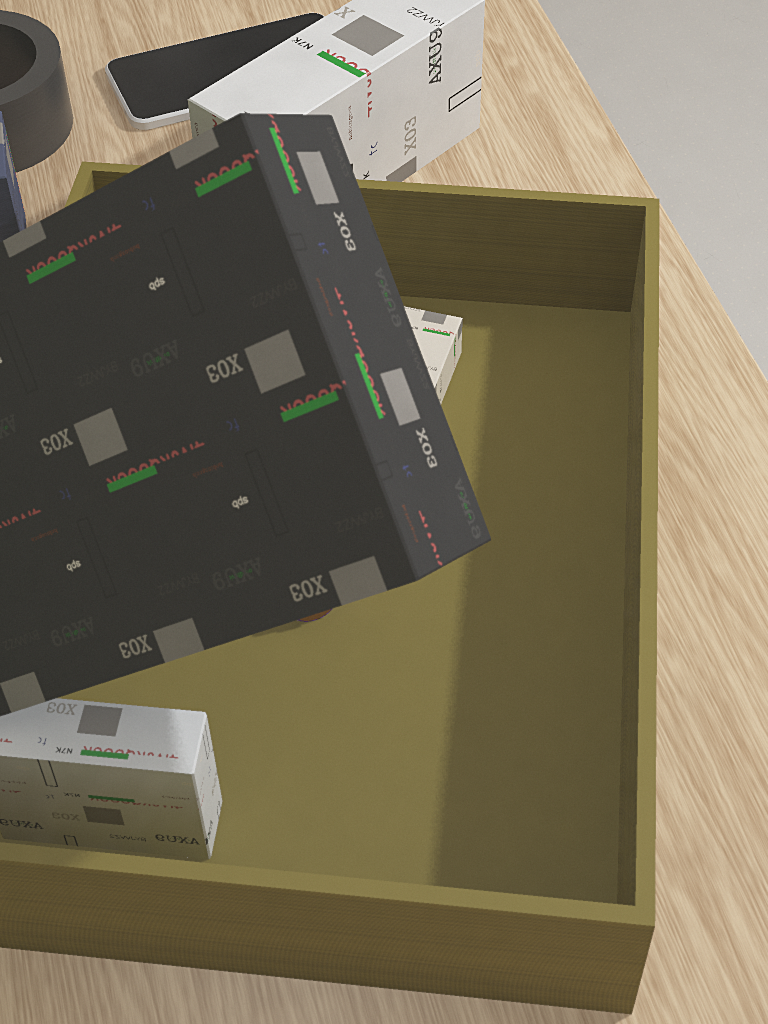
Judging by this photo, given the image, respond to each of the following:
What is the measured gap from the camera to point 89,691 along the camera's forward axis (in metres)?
0.71

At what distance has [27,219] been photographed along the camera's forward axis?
923 millimetres

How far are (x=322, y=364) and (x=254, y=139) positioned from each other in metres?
0.07

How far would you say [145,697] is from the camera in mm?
705

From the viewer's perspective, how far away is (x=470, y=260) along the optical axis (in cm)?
84.8

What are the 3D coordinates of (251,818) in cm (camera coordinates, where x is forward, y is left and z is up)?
(66.5, 5.5, -12.7)

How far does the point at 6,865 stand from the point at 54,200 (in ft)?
1.56

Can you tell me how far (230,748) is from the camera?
2.255 feet

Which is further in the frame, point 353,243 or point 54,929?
point 54,929

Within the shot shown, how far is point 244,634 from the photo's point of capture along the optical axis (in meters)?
0.54

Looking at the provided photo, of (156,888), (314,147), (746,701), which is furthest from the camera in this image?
(746,701)

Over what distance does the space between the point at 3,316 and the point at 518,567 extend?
288 mm

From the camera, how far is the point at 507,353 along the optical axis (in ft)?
2.77

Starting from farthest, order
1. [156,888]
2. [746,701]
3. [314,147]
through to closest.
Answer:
[746,701] → [156,888] → [314,147]

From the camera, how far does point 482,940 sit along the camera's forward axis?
0.58 m

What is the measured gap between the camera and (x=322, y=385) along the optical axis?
0.51 metres

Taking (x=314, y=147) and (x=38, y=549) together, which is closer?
(x=314, y=147)

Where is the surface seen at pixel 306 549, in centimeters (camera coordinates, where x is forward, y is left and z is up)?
(52.5, 2.5, -1.2)

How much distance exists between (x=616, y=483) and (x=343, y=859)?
0.24m

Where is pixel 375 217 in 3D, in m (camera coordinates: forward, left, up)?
(0.834, 0.004, 0.154)

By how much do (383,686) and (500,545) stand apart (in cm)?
9.7

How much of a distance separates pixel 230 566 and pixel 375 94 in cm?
42.0
